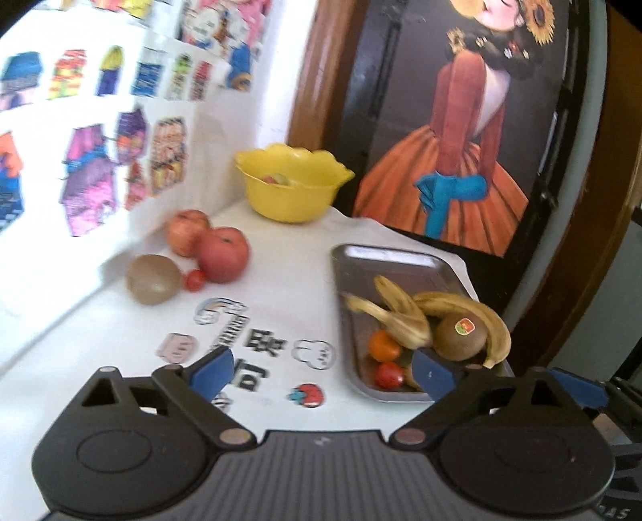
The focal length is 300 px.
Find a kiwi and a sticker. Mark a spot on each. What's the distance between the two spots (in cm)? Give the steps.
Kiwi: at (460, 335), depth ≈ 28.8 cm
Sticker: at (315, 353), depth ≈ 28.9 cm
Offset across the image ≈ 15.4 cm
Depth offset = 28.9 - 28.8 = 0.1 cm
Distance = sqrt(offset across the image^2 + depth offset^2) = sqrt(15.4^2 + 0.1^2) = 15.4 cm
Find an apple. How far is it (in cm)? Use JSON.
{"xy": [224, 248], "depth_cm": 33.2}
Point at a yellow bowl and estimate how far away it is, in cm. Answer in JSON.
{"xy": [315, 176], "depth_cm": 60.6}
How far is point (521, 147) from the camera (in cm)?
75.5
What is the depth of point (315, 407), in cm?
23.3
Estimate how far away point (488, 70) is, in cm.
63.7
